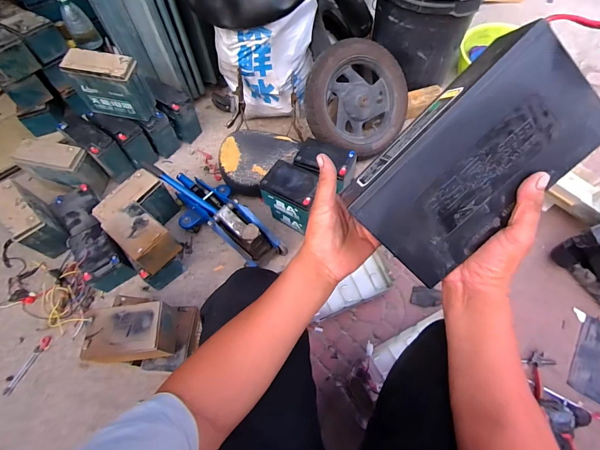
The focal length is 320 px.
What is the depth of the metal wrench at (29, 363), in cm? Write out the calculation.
Edge pixels: (50, 336), (2, 394)
True span parallel to the image plane ~ 19.2 cm
Span in pixels = sqrt((50 - 2)**2 + (394 - 336)**2) = 75 px
Distance from the camera = focal length * true span / span in pixels = 320 * 19.2 / 75 = 81.9 cm
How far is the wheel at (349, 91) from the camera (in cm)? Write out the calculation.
Edge pixels: (358, 38), (359, 159)
True span parallel to the image plane ~ 39.7 cm
Span in pixels = sqrt((359 - 358)**2 + (159 - 38)**2) = 121 px
Distance from the camera = focal length * true span / span in pixels = 320 * 39.7 / 121 = 105.0 cm
